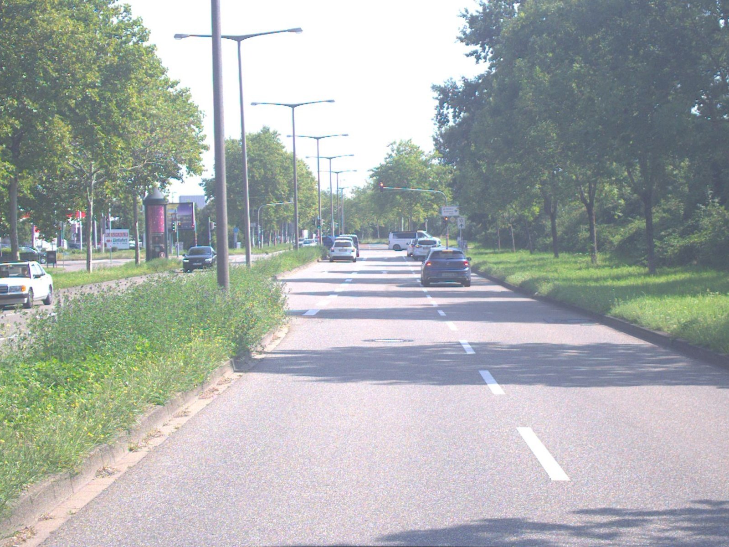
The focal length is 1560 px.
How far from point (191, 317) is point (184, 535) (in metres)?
8.00

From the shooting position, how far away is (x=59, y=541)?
26.3ft

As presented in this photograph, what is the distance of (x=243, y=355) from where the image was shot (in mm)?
18730

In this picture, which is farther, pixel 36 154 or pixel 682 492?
pixel 36 154

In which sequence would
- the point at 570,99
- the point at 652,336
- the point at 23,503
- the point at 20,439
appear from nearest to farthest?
the point at 23,503, the point at 20,439, the point at 652,336, the point at 570,99

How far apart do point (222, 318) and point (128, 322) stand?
391 centimetres

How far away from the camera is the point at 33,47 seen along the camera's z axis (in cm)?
5214

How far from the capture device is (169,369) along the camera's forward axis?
14319 mm

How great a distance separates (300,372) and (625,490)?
9.05m

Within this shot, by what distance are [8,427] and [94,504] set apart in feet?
2.34

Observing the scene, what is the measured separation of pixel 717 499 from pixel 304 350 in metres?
13.0

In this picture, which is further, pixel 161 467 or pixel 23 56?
pixel 23 56

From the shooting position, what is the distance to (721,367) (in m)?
19.5

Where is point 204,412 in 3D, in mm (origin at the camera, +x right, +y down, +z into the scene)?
(-1443, 1247, 14067)

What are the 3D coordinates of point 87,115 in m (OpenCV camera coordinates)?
(-10.73, -6.08, 60.42)

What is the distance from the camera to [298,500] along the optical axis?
9353 millimetres

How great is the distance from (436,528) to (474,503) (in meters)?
0.84

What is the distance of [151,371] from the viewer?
14404mm

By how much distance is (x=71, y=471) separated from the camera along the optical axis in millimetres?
9310

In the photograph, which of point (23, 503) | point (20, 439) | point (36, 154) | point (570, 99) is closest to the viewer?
point (23, 503)

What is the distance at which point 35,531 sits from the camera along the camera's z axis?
819 cm

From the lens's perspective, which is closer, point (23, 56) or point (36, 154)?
point (23, 56)

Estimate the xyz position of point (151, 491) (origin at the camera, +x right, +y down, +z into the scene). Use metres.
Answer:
(-1.32, 1.34, 9.71)
